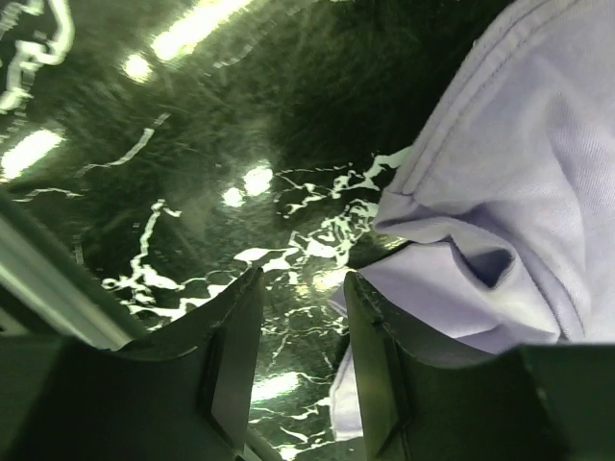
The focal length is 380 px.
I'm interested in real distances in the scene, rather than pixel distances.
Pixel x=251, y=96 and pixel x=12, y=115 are 98 mm apart.
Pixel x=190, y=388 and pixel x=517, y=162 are 125 mm apart.
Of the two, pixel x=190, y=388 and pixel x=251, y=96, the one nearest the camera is pixel x=190, y=388.
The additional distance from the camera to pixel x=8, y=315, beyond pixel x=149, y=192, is 41 mm.
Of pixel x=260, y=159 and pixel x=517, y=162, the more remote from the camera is pixel x=260, y=159.
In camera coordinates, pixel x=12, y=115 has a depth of 149 mm.
